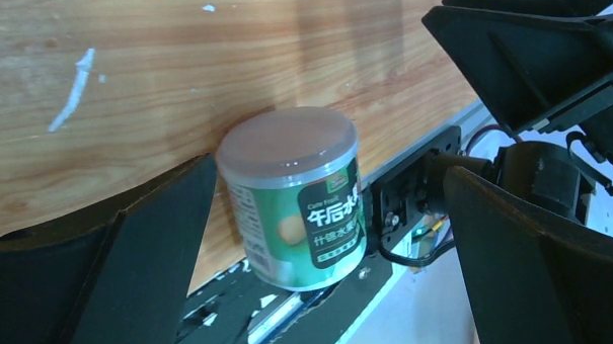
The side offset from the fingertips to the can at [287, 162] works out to 18 mm left.
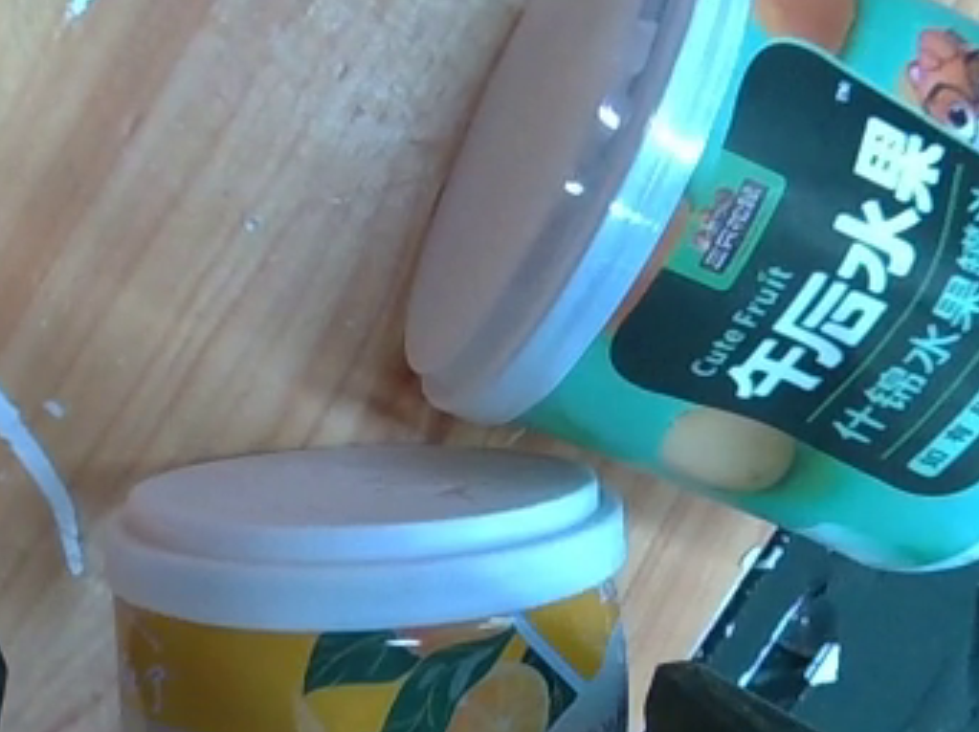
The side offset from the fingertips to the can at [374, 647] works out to 6 mm right.
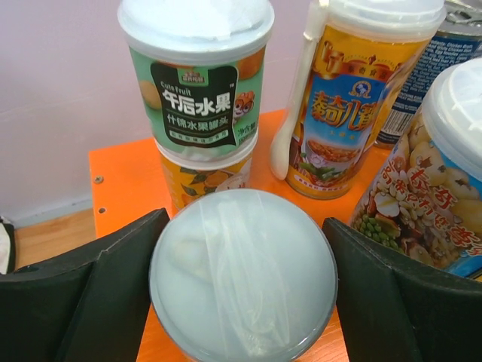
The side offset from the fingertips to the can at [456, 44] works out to 145 mm right.
